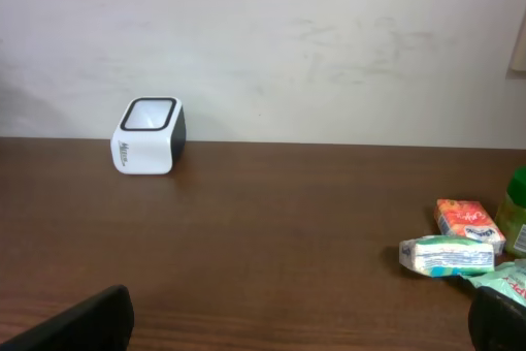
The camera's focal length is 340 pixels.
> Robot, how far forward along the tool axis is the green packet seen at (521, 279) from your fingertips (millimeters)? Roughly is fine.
155 millimetres.
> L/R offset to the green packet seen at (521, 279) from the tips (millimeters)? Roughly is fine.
Right by 192 millimetres.
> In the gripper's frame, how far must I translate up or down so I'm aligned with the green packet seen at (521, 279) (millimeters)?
Down by 124 millimetres.
